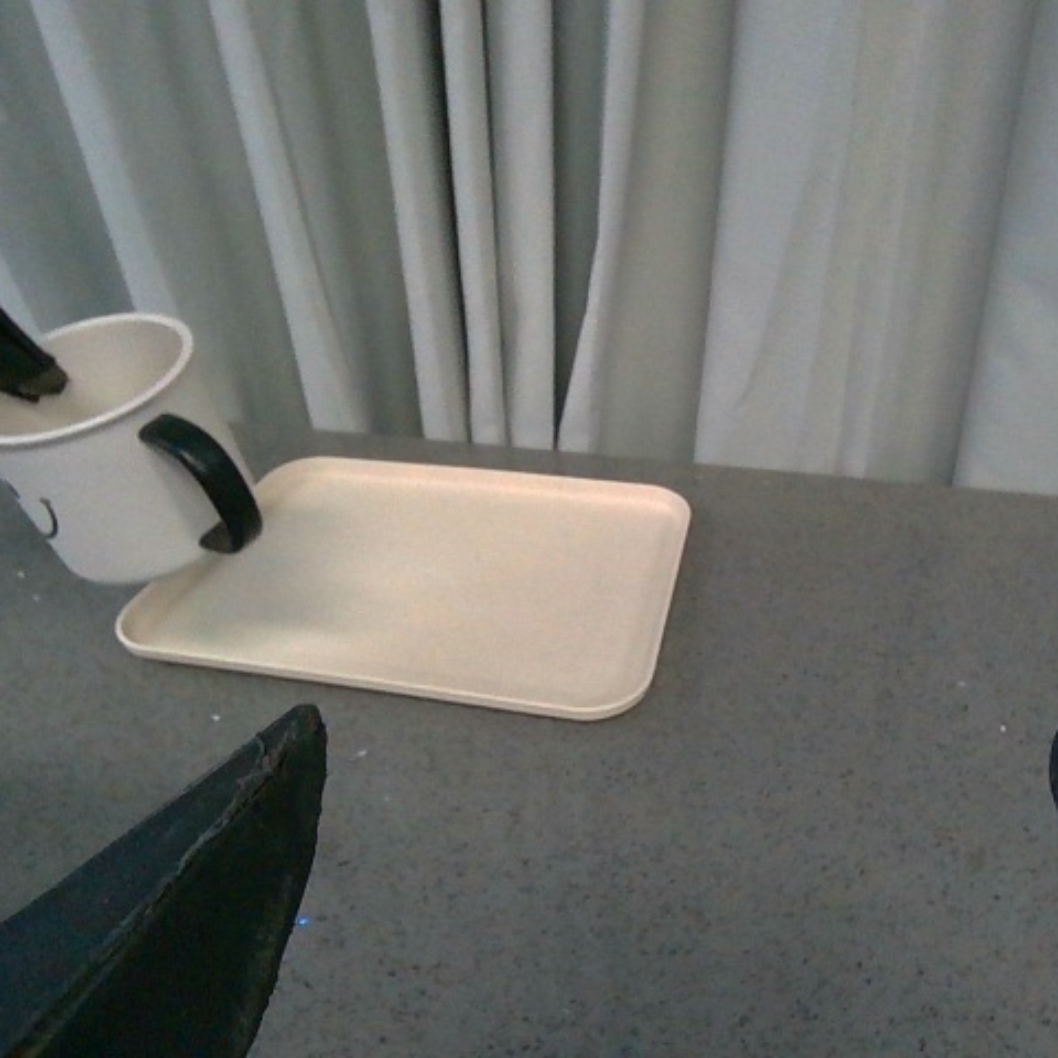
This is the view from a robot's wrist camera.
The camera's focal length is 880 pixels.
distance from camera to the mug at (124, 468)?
15 inches
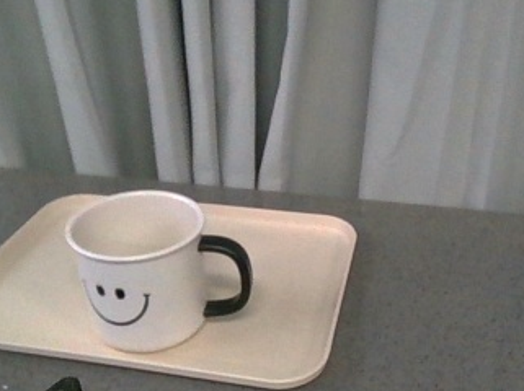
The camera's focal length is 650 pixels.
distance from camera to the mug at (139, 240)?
19 inches
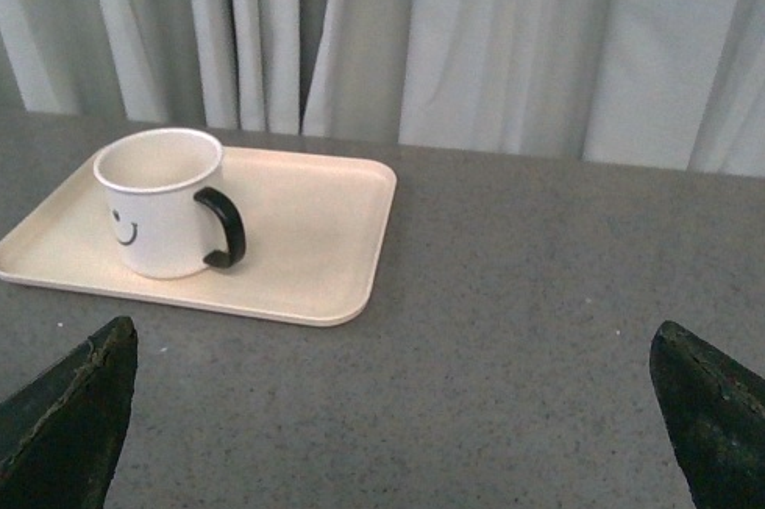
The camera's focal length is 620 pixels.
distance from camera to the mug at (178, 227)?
18 inches
